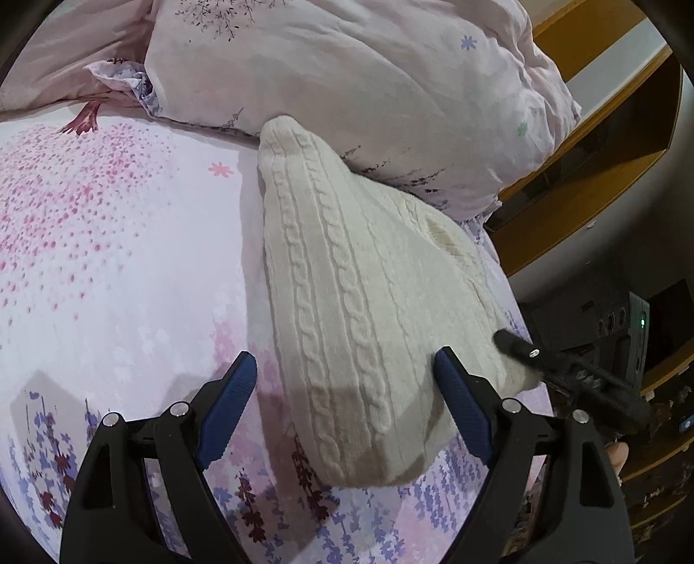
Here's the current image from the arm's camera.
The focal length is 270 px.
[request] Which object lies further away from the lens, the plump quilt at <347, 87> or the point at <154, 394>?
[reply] the plump quilt at <347, 87>
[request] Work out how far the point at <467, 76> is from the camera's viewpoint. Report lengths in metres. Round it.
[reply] ~0.17 m
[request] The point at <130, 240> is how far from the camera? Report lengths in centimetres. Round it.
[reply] ~11 cm
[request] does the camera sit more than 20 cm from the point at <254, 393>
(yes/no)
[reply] no
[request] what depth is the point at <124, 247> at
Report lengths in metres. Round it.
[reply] ~0.10 m
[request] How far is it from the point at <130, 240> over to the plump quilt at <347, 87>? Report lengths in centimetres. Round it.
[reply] ~19 cm
